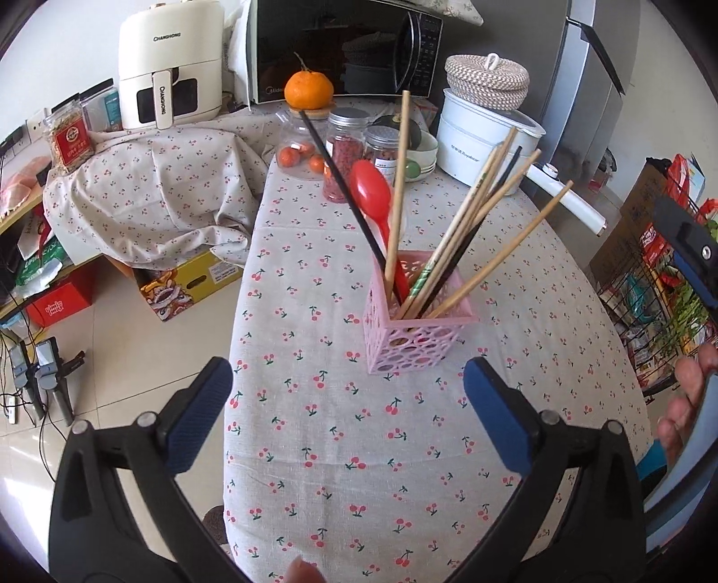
How much distance separates the camera from the spot at pixel (332, 498)? Round it.
Answer:
0.18 meters
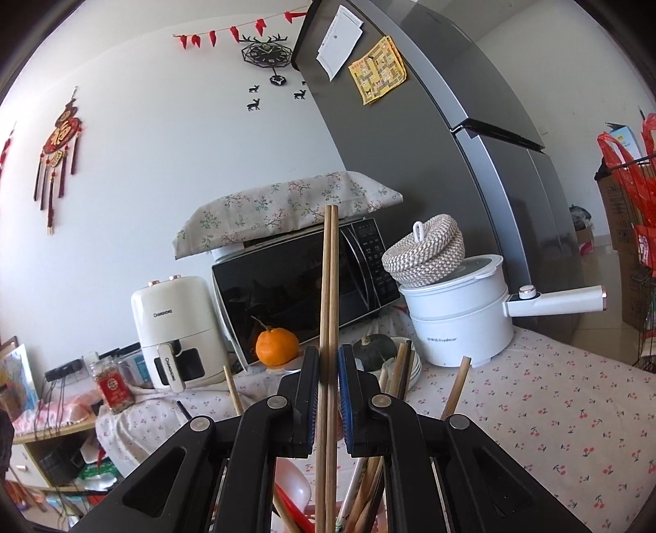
How much distance separates the camera from the spot at pixel (152, 242)? Round it.
Answer:
0.74 meters
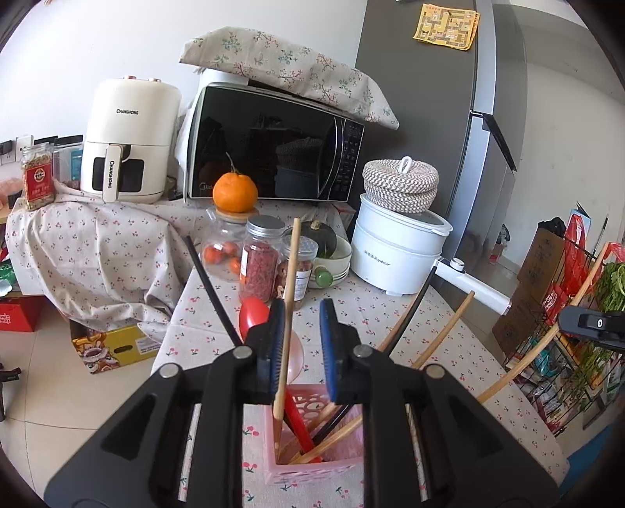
How much distance separates the camera from the spot at pixel (456, 190)? Round it.
Answer:
0.57 meters
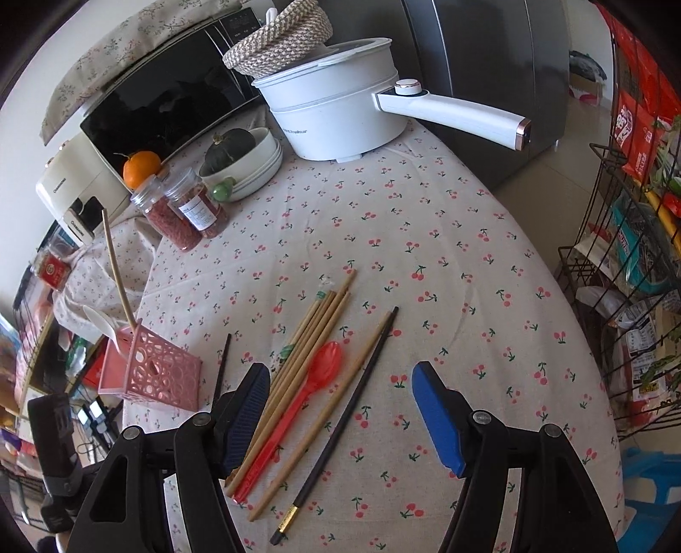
How much distance separates the camera from the spot at pixel (427, 261)? Round it.
Answer:
0.25 meters
